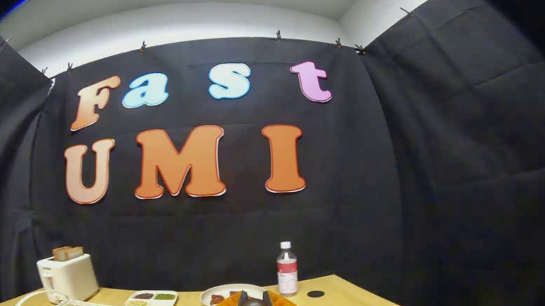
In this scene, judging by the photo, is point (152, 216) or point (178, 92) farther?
point (178, 92)

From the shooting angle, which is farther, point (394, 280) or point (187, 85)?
point (187, 85)

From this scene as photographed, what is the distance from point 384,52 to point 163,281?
1575 mm

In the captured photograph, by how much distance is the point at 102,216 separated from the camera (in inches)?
26.53

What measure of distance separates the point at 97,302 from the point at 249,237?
582 mm

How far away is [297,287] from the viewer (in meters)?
0.600

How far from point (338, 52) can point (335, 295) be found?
1.328 m

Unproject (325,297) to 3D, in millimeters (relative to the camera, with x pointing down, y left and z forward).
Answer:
(438, -157, 495)

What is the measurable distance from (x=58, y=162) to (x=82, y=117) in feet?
0.865

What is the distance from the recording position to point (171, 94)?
0.903 meters

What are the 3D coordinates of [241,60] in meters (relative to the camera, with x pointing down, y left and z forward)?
(-0.526, 0.135, 1.033)

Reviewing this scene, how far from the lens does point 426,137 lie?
80.7cm

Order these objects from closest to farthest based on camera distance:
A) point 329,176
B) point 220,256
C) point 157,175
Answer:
1. point 220,256
2. point 157,175
3. point 329,176

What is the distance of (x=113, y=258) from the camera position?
624 mm

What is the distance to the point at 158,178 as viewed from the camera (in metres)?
0.772

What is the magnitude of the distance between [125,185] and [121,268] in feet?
1.214

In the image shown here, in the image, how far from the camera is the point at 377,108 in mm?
1008

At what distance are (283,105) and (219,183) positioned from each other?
0.463 m

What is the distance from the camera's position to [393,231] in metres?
0.799

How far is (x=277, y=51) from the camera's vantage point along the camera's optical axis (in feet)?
3.600

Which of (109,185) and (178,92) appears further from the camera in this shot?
(178,92)

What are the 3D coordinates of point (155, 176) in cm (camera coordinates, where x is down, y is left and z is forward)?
(8.3, 43.0, 76.8)

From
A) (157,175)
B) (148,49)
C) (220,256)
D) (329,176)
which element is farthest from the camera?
(148,49)
